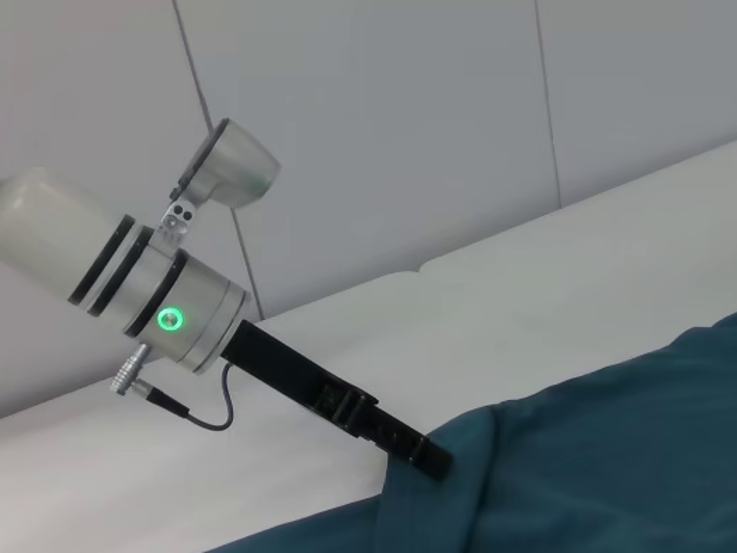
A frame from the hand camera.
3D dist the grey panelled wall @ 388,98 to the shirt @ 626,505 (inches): 19.7
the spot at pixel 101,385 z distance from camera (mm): 785
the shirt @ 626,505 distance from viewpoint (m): 0.471
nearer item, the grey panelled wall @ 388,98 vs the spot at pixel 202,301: spot at pixel 202,301
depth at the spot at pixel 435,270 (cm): 88.6
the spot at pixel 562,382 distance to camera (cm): 59.0
